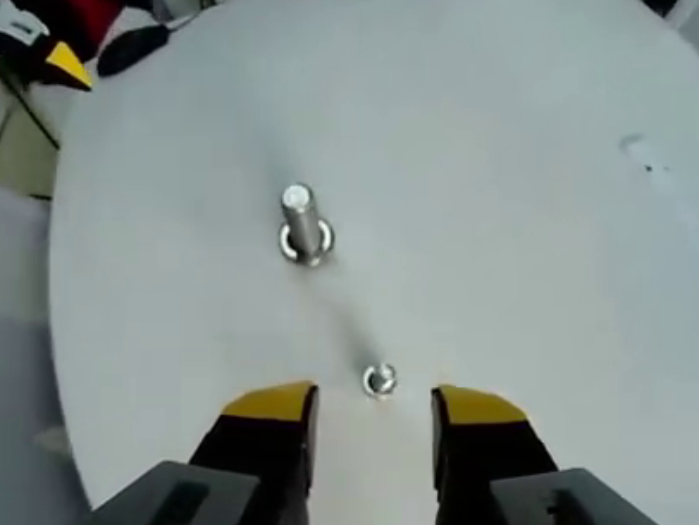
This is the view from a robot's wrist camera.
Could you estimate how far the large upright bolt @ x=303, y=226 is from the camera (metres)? 0.205
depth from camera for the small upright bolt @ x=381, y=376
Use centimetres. 21.5
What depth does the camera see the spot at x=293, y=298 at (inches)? 9.5
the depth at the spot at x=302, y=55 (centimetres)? 34.6
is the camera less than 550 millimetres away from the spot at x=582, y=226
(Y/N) Y
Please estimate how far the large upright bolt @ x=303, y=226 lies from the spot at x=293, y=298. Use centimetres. 5.8
